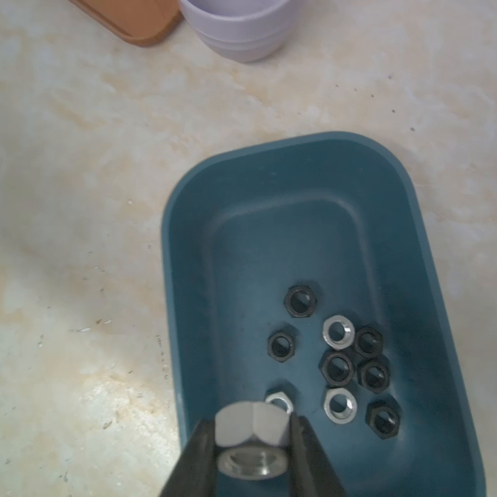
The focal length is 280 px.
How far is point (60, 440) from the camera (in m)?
0.23
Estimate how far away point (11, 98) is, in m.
0.29
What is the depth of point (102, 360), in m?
0.24
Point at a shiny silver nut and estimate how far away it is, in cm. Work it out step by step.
Location: (245, 421)
Opposite edges: (215, 424), (288, 424)
Span in pixels = 288 − 215 = 73 px
Actual span ≈ 2.2 cm
Distance = focal length × actual span / span in pixels = 280 × 2.2 / 73 = 8.4 cm
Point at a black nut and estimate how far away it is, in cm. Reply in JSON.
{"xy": [281, 340], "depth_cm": 22.6}
